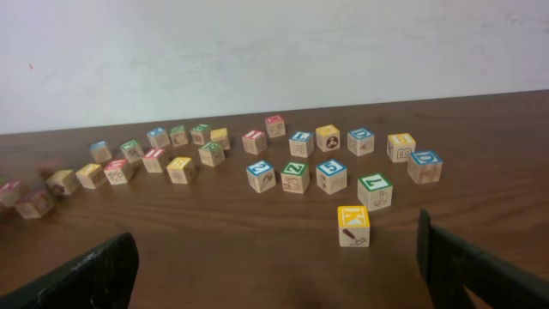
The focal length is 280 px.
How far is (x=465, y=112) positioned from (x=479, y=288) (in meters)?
0.54

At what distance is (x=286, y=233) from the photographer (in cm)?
32.2

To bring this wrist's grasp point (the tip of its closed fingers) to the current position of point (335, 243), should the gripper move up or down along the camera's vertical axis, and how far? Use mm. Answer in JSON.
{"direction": "down", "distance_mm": 63}

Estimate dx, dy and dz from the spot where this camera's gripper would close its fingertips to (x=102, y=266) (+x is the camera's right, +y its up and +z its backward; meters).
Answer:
(-0.046, 0.004, 0.019)

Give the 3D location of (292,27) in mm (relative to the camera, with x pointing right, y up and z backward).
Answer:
(41, 243, -539)

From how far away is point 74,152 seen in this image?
1.992 ft

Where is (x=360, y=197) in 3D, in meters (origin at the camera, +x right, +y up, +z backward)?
(0.110, -0.056, -0.345)

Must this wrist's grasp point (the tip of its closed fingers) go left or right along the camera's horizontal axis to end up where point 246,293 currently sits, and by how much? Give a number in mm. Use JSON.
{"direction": "left", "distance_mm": 24}

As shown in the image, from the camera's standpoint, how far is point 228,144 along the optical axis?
1.663 feet

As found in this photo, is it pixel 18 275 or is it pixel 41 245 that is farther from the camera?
pixel 41 245

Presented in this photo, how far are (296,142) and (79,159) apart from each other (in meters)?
0.46

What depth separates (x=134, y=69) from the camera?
2.068 ft

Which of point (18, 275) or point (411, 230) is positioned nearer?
point (411, 230)

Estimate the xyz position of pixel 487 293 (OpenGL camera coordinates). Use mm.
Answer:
(51, -33, -65)

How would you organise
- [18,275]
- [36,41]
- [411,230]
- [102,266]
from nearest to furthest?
1. [102,266]
2. [411,230]
3. [18,275]
4. [36,41]

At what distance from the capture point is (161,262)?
314 millimetres

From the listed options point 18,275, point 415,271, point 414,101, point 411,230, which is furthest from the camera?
point 414,101

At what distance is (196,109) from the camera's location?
66.0cm

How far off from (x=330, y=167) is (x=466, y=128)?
26.6 centimetres

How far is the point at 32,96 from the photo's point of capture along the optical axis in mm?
708

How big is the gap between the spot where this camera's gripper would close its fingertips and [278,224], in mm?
248

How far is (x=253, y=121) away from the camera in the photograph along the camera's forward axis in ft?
1.98

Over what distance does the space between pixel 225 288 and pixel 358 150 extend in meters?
0.27

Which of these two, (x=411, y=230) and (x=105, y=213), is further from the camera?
(x=105, y=213)

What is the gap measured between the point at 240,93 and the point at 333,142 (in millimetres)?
267

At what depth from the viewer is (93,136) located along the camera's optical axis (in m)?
0.67

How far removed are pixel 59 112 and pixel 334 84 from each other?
0.70 meters
